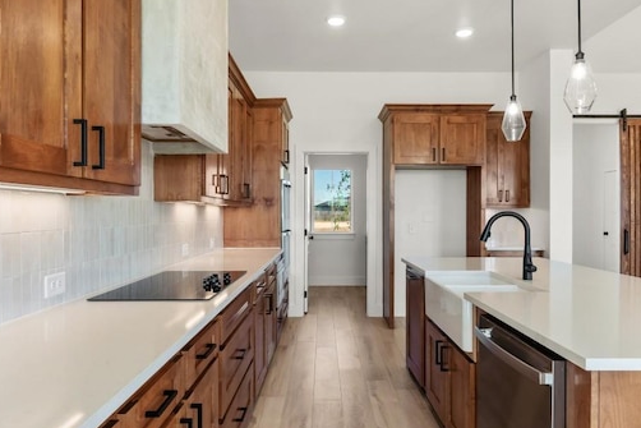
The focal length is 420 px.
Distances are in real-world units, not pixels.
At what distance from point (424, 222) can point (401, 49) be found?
83.3 inches

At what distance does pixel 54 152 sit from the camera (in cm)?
115

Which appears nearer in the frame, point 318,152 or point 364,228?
point 318,152

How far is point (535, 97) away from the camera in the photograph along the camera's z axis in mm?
4735

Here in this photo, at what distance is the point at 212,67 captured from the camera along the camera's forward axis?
2193 mm

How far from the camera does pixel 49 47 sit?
1136mm

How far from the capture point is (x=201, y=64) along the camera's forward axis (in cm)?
200

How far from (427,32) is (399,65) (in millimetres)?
925

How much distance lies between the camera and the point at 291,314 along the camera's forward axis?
17.0 feet

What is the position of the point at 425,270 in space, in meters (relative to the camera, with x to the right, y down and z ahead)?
(0.70, 0.37, 2.78)

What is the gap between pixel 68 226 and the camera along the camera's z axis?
177cm

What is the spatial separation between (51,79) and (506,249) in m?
4.82

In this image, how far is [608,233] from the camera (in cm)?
526

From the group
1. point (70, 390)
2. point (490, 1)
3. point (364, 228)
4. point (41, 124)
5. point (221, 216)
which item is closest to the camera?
point (70, 390)

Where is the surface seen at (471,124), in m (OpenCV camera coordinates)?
(1.68, -0.99, 4.64)

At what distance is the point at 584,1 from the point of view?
3.39 m

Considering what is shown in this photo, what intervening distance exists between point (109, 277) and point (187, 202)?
3.11 feet

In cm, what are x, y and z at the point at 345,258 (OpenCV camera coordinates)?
(44, 78, 738)

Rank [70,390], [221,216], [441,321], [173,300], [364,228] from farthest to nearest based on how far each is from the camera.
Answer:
[364,228]
[221,216]
[441,321]
[173,300]
[70,390]

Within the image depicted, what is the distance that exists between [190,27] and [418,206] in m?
3.98

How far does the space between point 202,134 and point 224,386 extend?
3.82ft

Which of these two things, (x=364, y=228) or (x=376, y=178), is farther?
(x=364, y=228)

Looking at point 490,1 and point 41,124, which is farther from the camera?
point 490,1
